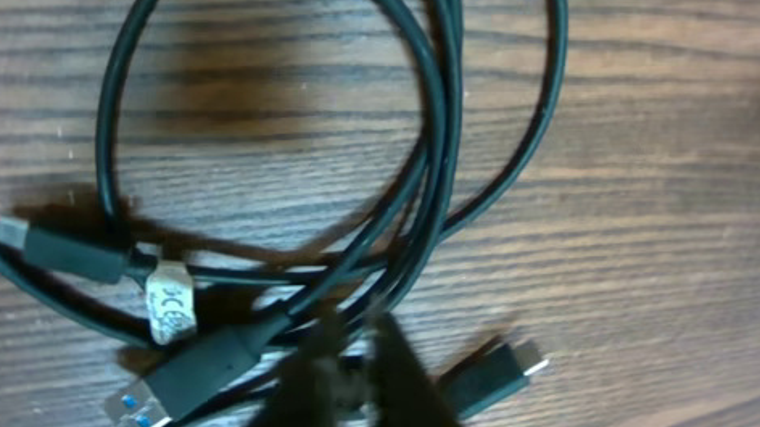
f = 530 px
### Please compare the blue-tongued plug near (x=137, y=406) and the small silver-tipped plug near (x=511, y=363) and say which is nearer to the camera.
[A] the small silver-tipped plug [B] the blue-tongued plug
B

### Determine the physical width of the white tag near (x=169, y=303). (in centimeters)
1.1 centimeters

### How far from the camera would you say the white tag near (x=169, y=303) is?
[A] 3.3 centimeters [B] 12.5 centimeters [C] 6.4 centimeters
B

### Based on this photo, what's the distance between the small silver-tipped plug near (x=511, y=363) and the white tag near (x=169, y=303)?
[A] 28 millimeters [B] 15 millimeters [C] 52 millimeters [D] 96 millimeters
D

